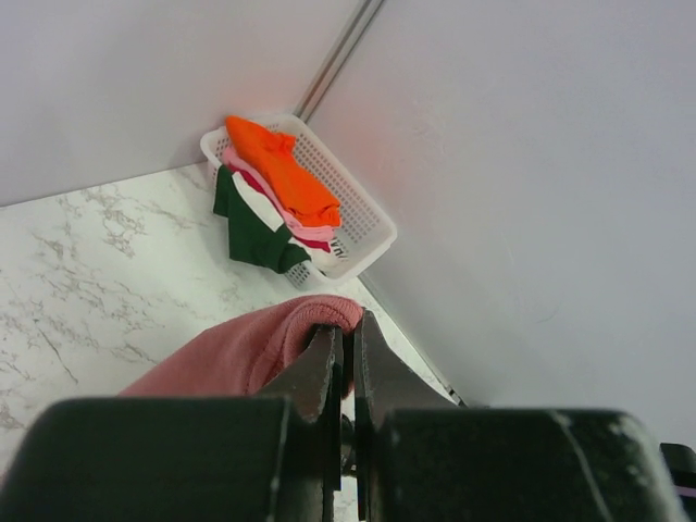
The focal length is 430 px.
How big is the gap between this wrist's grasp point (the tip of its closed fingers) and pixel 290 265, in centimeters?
54.0

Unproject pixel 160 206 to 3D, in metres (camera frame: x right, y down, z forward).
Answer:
(-0.329, -0.096, 0.721)

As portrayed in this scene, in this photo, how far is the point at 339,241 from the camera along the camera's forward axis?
0.901 meters

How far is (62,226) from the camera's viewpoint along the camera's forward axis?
61.3 centimetres

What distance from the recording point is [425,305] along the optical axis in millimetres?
909

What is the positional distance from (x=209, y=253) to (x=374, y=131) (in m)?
0.388

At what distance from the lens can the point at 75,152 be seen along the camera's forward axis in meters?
0.591

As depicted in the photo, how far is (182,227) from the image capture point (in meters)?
0.722

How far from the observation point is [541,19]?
0.609 meters

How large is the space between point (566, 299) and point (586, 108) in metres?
0.314

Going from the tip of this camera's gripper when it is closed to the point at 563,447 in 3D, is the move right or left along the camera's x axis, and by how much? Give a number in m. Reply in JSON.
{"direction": "right", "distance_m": 0.017}

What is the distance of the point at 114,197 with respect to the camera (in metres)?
0.683

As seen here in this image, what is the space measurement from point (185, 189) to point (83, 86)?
0.888 feet

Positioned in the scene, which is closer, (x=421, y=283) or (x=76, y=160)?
(x=76, y=160)

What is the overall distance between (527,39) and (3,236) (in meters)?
0.786

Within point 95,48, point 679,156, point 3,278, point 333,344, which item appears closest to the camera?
point 333,344

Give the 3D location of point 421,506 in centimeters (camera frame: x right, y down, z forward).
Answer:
(0.5, 1.7, 2.9)

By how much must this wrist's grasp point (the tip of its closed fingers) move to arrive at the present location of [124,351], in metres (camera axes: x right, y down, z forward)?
(-0.309, 0.102, 0.423)

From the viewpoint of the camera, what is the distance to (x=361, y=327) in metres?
0.120

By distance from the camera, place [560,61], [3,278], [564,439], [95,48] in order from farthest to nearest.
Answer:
1. [560,61]
2. [3,278]
3. [95,48]
4. [564,439]

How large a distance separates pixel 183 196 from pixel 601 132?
684mm

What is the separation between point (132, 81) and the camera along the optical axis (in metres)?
0.551

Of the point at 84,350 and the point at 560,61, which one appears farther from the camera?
the point at 560,61

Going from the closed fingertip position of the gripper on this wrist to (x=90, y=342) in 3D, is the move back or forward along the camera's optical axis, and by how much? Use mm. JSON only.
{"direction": "forward", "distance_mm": 407}

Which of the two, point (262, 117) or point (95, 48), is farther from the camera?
point (262, 117)

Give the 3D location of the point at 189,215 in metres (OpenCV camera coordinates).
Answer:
(-0.287, -0.082, 0.742)

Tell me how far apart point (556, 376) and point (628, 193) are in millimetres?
363
